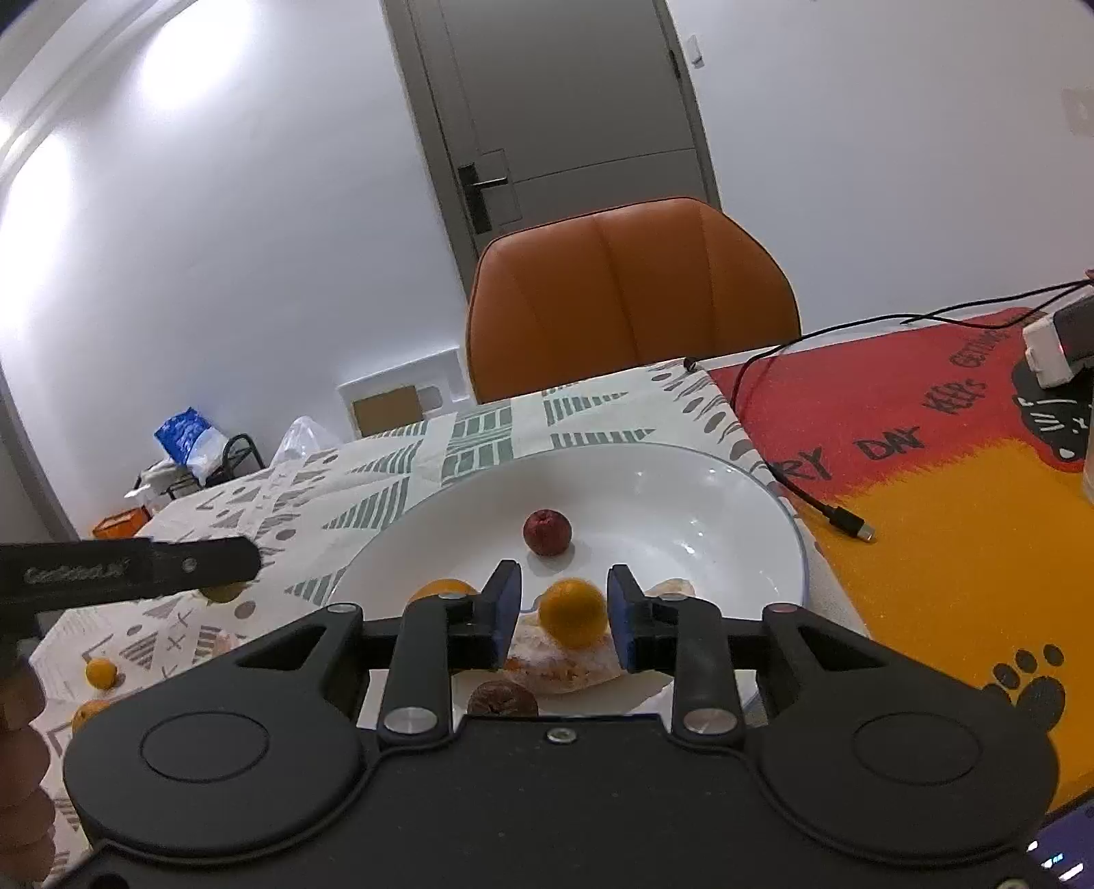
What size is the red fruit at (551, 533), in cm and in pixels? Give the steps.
True span: about 2.4 cm
Opposite edges: (523, 533), (571, 533)
Apparent span = 571 - 523 = 48 px
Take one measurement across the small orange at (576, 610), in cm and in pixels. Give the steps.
True span: about 2.4 cm
Opposite edges: (551, 636), (598, 590)
Apparent span = sqrt((598 - 551)^2 + (636 - 590)^2) = 66 px
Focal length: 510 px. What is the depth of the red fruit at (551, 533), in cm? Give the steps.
Distance = focal length * true span / apparent span = 510 * 2.4 / 48 = 25.5 cm
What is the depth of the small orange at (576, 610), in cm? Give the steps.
Distance = focal length * true span / apparent span = 510 * 2.4 / 66 = 18.5 cm
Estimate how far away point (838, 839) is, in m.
0.033
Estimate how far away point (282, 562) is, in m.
0.319
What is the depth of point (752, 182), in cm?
121.8
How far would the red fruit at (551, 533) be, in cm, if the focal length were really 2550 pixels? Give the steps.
Distance = focal length * true span / apparent span = 2550 * 2.4 / 48 = 127.5 cm
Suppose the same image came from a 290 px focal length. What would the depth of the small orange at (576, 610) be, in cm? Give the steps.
Distance = focal length * true span / apparent span = 290 * 2.4 / 66 = 10.5 cm
